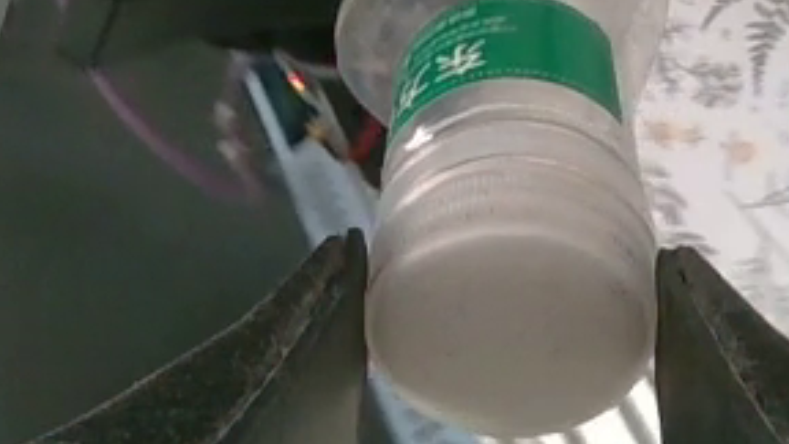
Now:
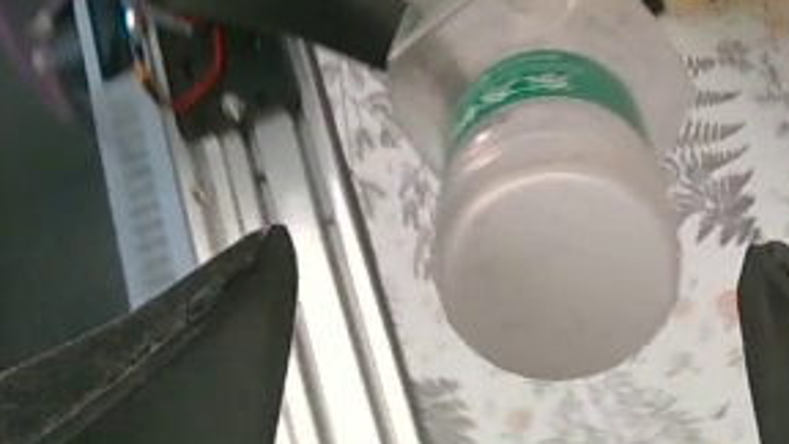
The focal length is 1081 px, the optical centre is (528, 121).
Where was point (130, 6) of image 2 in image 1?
[289, 71]
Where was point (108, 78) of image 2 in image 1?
[294, 145]
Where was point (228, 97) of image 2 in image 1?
hidden
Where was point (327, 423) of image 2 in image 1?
out of view
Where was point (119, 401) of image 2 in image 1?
on the gripper
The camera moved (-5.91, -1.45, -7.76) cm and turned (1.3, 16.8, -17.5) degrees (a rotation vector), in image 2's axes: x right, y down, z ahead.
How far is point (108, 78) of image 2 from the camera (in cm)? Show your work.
Match in image 1: (294, 145)
Lens distortion: small
Without the rotation = (294, 145) rotated by (-1.3, -16.8, 17.5) degrees = (-66, 42)
Parallax in x = -66 - 108 = -174 px
Pixels from centre = -66 - 528 = -594 px
Depth = (focal length * move right - pixels from centre * move ahead) / parallax = (1081 * (-5.91) - (-594) * (-7.76)) / (-174) = (-6388.71 - 4609.44) / (-174) = -10998.15 / (-174) = 63.2 cm
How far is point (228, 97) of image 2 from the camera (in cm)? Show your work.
Match in image 1: hidden, so can't triangulate
Depth ≈ 60.3 cm
